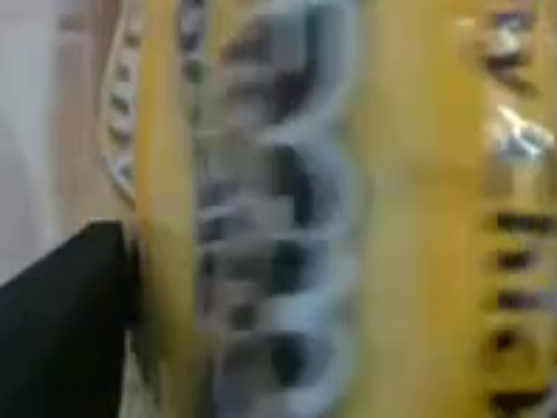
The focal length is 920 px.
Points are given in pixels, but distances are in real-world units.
Q1. Next, the distance between point <284, 105> and point <125, 114>. Tell me briefly.
A1. Approximately 4 cm.

Q2. Give the depth of point <165, 196> relative to the camera. Tell me briefly.
A2. It's roughly 9 cm from the lens.

Q3. how far away is point <202, 176> from the camera in this shot
Tell me briefly.
A3. The camera is 8 cm from point <202, 176>.

Q4. Please identify which of point <284, 105> and point <125, 114> is nearest the camera. Tell me briefly.
A4. That would be point <284, 105>.

